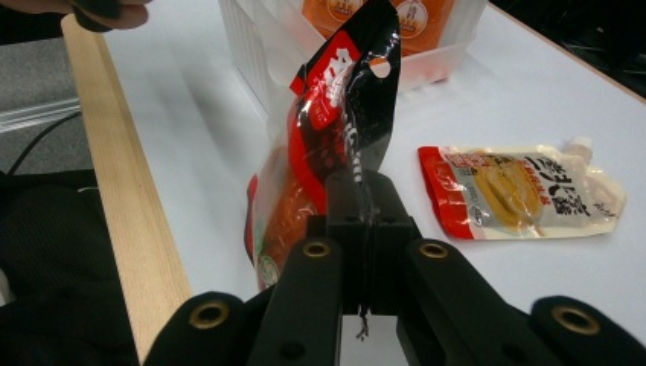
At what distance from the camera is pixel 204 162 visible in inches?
10.67

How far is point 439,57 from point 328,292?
31.1 cm

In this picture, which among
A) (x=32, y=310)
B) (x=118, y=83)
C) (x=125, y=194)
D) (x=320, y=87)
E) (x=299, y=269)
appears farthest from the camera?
(x=118, y=83)

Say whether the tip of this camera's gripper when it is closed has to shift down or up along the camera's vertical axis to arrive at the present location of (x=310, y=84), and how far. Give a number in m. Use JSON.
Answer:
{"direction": "up", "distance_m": 0.044}

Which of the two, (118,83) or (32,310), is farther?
(118,83)

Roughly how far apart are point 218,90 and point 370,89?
0.807 ft

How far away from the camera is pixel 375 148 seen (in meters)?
0.125

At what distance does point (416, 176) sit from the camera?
281 mm

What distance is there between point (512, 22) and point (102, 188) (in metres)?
0.541

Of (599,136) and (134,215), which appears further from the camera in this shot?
(599,136)

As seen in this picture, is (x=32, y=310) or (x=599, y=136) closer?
(x=32, y=310)

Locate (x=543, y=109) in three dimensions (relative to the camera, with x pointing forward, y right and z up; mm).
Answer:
(350, 235, 78)

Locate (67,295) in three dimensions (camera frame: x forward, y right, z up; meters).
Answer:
(0.230, -0.178, -0.079)

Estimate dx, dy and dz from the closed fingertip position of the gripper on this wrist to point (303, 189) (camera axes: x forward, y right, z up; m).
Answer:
(0.012, -0.016, 0.004)

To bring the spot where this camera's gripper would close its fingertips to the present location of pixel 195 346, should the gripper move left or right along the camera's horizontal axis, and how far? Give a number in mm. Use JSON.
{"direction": "left", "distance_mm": 28}

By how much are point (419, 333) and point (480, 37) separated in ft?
1.510

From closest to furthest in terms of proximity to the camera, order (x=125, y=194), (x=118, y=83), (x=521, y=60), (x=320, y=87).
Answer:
(x=320, y=87) → (x=125, y=194) → (x=118, y=83) → (x=521, y=60)

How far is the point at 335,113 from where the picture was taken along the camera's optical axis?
11.8 centimetres

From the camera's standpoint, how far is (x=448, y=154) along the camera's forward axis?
28.6 centimetres

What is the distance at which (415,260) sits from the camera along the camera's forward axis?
70 mm

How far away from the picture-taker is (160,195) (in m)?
0.249

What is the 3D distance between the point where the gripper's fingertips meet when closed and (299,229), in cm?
2.6

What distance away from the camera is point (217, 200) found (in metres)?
0.251

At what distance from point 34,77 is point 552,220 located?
1.627m

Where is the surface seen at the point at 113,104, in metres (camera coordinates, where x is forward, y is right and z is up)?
(0.328, -0.208, 0.078)

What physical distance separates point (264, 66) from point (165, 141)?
0.107 metres

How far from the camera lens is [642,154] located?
1.051ft
